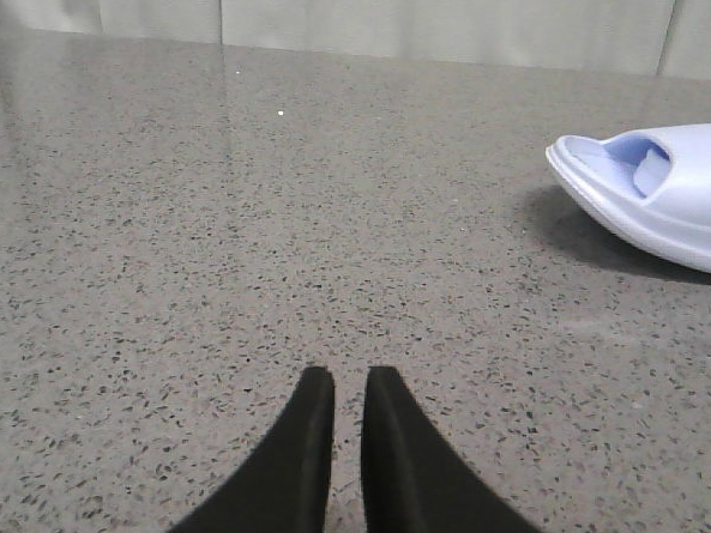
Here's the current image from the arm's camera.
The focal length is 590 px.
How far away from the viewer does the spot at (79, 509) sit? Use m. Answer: around 0.160m
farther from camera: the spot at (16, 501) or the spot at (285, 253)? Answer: the spot at (285, 253)
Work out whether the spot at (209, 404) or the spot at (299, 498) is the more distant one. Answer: the spot at (209, 404)
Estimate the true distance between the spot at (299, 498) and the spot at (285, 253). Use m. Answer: around 0.202m
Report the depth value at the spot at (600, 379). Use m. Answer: around 0.213m
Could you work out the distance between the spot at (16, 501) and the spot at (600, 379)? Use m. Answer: around 0.186m
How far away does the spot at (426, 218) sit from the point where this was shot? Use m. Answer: around 0.306m
